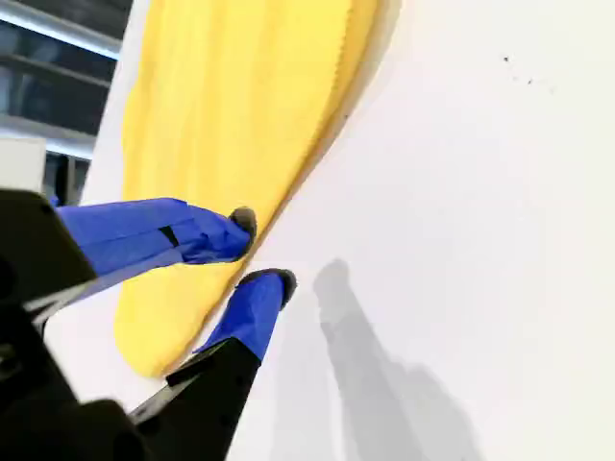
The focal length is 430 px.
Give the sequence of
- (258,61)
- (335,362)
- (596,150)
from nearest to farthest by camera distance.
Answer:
(596,150), (335,362), (258,61)

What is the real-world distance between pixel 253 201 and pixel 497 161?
0.377 feet

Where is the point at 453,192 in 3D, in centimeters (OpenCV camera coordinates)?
(4.0, -1.1, 12.3)

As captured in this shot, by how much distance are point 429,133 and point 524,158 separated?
0.032 m

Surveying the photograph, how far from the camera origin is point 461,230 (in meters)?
0.119

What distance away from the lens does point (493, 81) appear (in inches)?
4.65

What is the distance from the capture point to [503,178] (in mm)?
112

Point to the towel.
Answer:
(222, 107)

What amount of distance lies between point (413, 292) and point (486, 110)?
2.15 inches

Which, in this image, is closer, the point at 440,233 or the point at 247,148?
the point at 440,233

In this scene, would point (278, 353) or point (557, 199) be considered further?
point (278, 353)

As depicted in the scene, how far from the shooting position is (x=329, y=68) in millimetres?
168

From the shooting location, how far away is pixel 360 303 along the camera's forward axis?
0.468ft

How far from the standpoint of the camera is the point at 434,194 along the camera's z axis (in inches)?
5.02

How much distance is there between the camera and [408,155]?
0.451 ft

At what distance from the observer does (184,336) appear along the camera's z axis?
0.237 m

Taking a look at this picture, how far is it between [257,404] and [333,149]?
106 millimetres

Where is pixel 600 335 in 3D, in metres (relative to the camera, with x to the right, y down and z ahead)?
(0.061, 0.022, 0.092)
